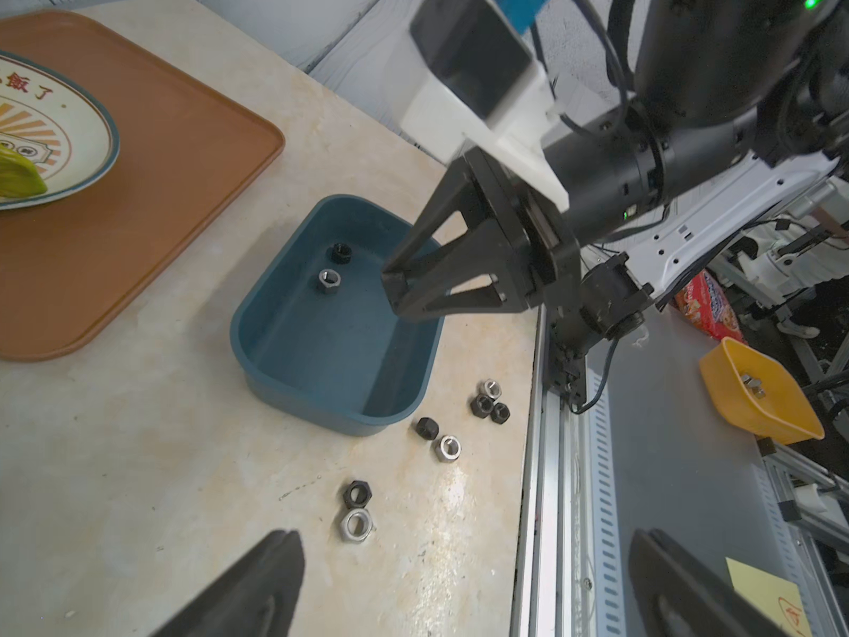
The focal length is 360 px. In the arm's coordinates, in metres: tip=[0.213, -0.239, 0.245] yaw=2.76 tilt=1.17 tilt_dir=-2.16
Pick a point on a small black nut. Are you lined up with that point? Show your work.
Small black nut: pixel (427, 430)
Where the gripper would land if lowered straight down: (317, 597)
Gap right in the picture ≈ 0.075 m
Gap up in the picture ≈ 0.129 m
Picture right, in the arm's axes = (cos(yaw), sin(yaw)) = (cos(2.76), sin(2.76)) = (-0.928, 0.372)
Picture up, in the arm's axes = (-sin(yaw), cos(yaw)) = (-0.372, -0.928)
Move = gap right × picture right + gap up × picture up = 0.075 × (-0.928, 0.372) + 0.129 × (-0.372, -0.928) = (-0.118, -0.092) m
Goal = tip + move = (0.213, -0.239) + (-0.118, -0.092) = (0.095, -0.331) m
Distance to move = √((-0.118)² + (-0.092)²) = 0.150 m
Lined up (within 0.02 m)? 0.150 ≥ 0.02, so no
